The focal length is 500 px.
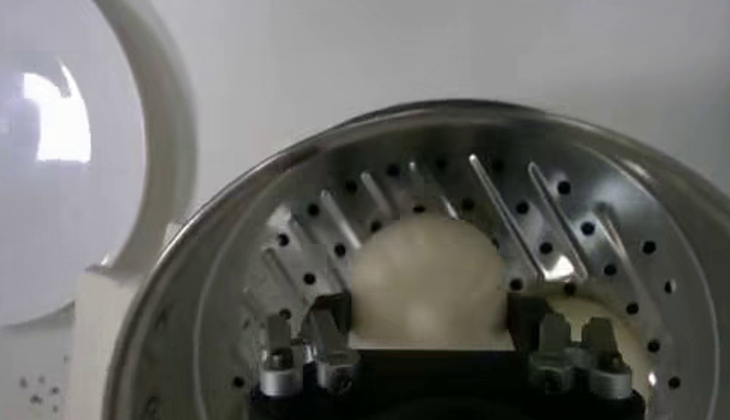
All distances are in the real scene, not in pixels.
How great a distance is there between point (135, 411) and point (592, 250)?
225 mm

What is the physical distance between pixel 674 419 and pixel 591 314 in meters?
0.082

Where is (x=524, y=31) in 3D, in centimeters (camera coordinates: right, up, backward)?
(12.3, 13.7, -36.4)

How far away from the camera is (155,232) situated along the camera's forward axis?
42.9 centimetres

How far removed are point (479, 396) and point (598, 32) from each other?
321 millimetres

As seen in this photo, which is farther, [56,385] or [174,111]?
[56,385]

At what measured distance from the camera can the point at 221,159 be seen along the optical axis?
409mm

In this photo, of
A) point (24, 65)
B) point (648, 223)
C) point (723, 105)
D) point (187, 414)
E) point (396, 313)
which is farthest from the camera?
point (24, 65)

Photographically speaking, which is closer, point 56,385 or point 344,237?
point 344,237

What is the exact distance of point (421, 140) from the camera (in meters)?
0.241

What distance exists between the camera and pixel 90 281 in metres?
0.224

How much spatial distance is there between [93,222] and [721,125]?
0.509 metres

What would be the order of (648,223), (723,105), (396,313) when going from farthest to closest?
1. (723,105)
2. (648,223)
3. (396,313)

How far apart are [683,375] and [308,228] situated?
0.706 ft

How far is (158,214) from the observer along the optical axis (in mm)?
426

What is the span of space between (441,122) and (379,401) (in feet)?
0.318

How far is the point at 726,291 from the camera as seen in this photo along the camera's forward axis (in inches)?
8.96

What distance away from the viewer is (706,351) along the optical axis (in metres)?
0.248

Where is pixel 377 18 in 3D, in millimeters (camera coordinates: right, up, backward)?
(10, 146, -373)

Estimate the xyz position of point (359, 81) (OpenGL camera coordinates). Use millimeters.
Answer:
(-3, 100, -384)

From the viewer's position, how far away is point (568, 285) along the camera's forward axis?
10.00 inches

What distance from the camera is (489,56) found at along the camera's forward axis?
0.371 metres

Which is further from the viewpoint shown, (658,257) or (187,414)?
(187,414)
